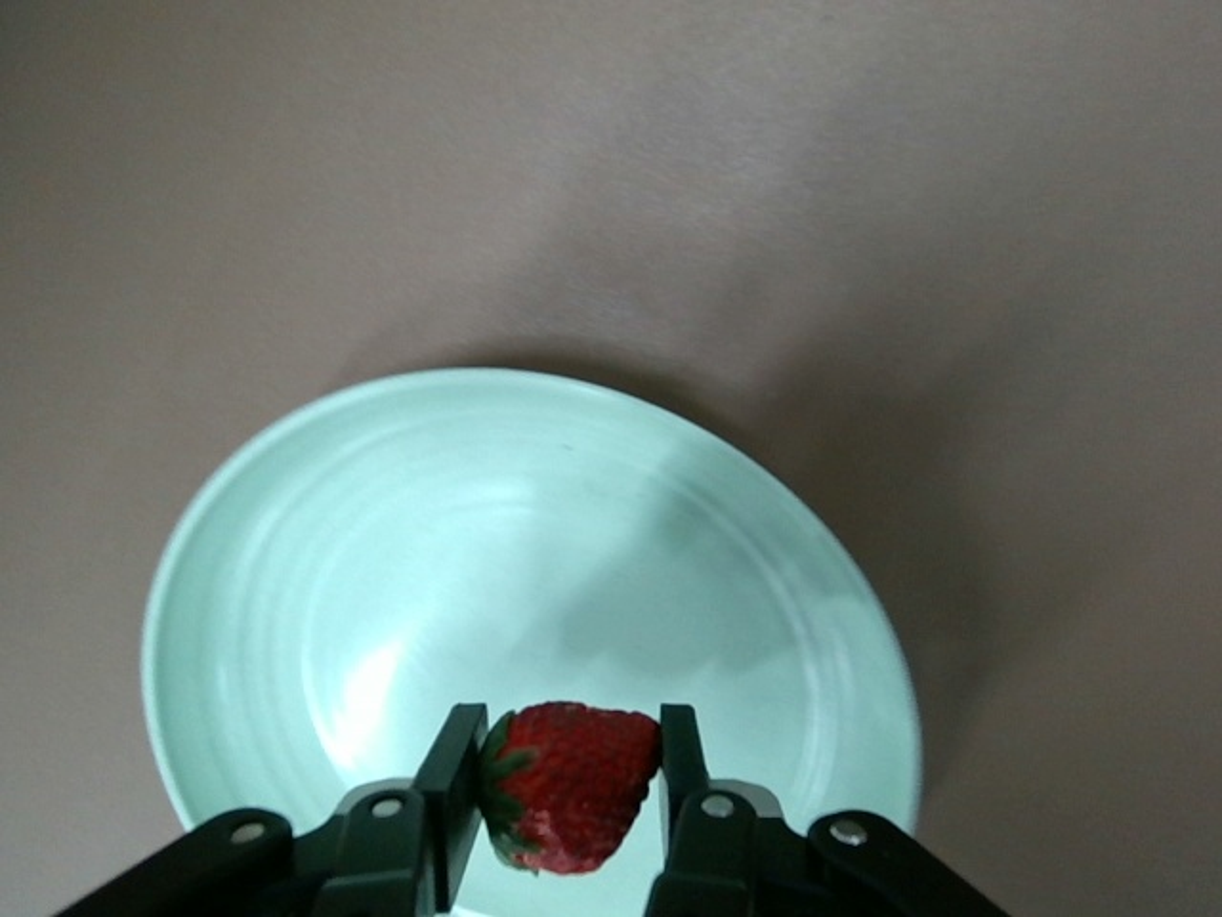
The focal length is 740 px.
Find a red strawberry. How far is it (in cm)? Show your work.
Pixel: (566, 768)
Edges: (482, 787), (648, 787)
Span in pixels = 648 − 482 = 166 px
Physical span ≈ 3.1 cm
Distance = focal length × physical span ÷ span in pixels = 740 × 3.1 ÷ 166 = 13.8 cm
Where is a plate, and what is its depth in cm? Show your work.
Pixel: (510, 539)
Edges: (149, 599), (877, 599)
Span in pixels = 877 − 149 = 728 px
Physical span ≈ 17.9 cm
Distance = focal length × physical span ÷ span in pixels = 740 × 17.9 ÷ 728 = 18.2 cm
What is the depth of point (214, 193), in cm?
18.5
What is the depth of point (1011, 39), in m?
0.152
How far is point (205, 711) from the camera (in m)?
0.203
